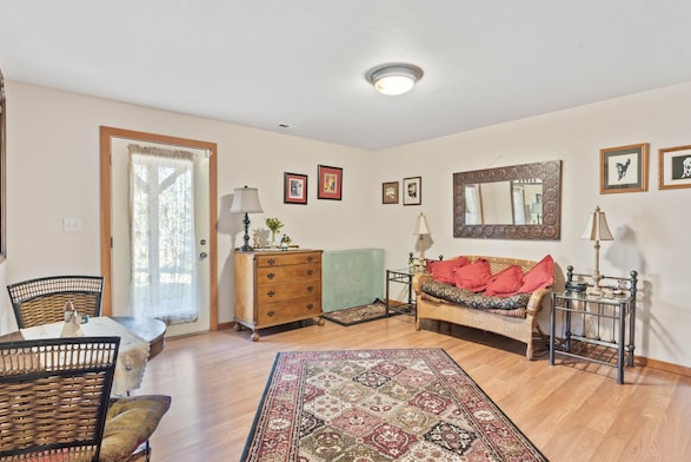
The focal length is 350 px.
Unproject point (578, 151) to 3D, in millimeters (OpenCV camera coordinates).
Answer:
(2295, -783, 3433)

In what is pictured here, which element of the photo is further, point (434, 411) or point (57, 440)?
point (434, 411)

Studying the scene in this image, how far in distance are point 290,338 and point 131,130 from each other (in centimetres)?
262

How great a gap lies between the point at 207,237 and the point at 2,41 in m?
2.25

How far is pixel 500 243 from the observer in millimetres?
4094

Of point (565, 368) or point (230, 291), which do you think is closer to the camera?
point (565, 368)

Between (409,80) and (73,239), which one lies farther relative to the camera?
(73,239)

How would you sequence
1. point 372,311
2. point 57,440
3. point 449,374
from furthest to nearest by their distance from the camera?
point 372,311 > point 449,374 > point 57,440

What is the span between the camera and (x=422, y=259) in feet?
15.3

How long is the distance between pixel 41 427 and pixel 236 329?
119 inches

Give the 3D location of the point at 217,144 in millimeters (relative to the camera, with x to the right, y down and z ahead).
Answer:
(-1456, -985, 4026)

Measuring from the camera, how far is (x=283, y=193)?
4.62m

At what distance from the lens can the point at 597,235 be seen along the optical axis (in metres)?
3.03

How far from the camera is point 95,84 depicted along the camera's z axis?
2.94 metres

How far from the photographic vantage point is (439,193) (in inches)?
186

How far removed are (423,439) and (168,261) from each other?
2985 millimetres

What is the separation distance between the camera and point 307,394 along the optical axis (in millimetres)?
2538

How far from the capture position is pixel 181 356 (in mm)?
3282

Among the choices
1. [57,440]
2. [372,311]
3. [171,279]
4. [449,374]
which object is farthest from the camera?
[372,311]

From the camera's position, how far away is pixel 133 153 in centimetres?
350

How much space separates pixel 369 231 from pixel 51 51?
426cm

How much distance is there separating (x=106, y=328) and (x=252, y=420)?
3.40ft

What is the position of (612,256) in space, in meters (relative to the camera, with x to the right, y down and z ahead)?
(2.47, 0.23, 3.24)
